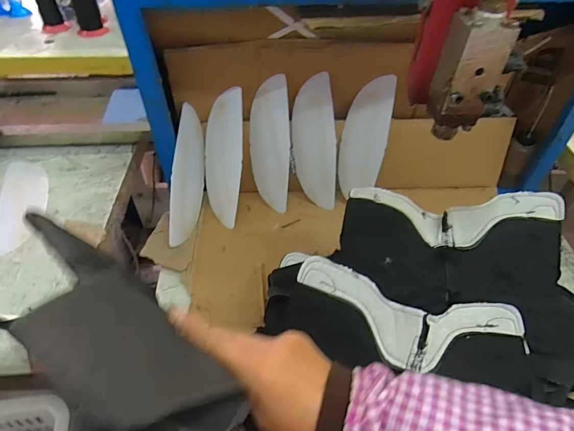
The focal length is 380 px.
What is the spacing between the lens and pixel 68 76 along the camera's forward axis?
0.820 m

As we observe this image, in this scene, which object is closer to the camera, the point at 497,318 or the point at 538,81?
the point at 497,318

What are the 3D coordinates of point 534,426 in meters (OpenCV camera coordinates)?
(0.157, 0.134, 0.243)

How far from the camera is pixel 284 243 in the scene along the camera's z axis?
61.8cm

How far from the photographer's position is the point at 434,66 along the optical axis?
30.9 cm

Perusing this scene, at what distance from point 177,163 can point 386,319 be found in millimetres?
392

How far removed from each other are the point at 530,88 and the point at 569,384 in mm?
467

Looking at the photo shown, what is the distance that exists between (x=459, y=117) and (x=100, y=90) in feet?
2.521

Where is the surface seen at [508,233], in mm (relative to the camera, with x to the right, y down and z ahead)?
(257, 21, 445)

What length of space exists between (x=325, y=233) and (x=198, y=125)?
0.273 meters

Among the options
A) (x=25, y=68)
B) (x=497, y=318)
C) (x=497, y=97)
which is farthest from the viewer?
(x=25, y=68)

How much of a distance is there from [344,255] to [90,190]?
0.438 meters

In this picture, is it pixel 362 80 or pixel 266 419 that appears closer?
pixel 266 419

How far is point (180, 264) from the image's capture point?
58.3 centimetres

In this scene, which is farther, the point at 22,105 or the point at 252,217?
the point at 22,105

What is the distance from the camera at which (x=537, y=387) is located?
0.381m

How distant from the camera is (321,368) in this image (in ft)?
0.954

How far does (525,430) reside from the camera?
0.242m

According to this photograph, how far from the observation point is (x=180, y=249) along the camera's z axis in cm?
60.2

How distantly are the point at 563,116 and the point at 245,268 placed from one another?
55.3 cm

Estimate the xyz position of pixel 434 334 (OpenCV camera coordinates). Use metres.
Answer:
(0.144, 0.117, 0.375)

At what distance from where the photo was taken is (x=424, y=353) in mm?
368

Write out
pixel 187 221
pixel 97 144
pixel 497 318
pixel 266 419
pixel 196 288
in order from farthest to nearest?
pixel 97 144 > pixel 187 221 > pixel 196 288 > pixel 497 318 > pixel 266 419
